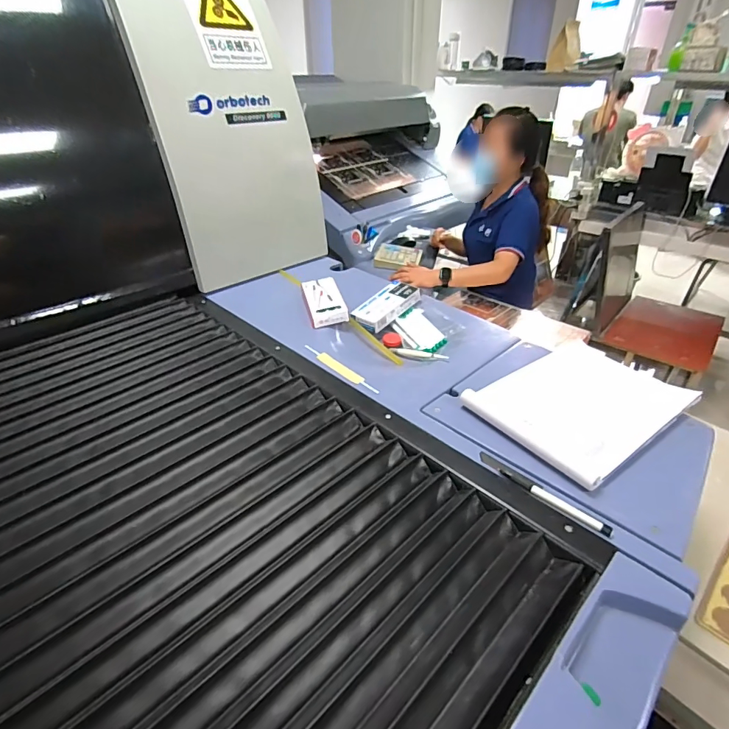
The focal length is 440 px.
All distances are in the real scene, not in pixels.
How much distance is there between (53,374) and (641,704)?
2.949 feet

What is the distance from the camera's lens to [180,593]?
45.3cm

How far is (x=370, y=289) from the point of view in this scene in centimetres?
94.9

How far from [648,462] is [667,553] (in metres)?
0.127

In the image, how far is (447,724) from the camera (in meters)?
0.356

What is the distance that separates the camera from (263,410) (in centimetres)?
67.5

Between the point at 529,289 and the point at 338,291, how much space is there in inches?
40.07

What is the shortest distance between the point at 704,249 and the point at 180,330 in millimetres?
2326

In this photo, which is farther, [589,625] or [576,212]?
[576,212]

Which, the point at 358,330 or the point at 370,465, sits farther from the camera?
the point at 358,330

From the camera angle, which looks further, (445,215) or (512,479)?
(445,215)

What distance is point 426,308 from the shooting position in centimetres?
93.3

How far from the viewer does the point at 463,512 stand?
1.674 ft

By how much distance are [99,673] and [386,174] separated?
2.099 metres

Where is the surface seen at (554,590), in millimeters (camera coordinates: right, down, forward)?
(194, 229, 432)

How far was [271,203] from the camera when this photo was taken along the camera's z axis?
1060mm

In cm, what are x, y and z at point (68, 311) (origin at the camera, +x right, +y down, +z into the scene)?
(-56.1, -10.0, 87.0)

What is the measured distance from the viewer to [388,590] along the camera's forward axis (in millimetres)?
444

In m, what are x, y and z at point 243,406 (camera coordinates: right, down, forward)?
(-0.184, 0.066, 0.684)

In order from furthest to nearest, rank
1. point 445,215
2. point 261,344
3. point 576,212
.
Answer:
point 576,212 > point 445,215 > point 261,344

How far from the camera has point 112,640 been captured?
416 millimetres

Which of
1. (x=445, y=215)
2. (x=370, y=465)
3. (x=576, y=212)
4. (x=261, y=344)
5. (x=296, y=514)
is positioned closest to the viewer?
(x=296, y=514)

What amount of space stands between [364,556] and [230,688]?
0.167 meters
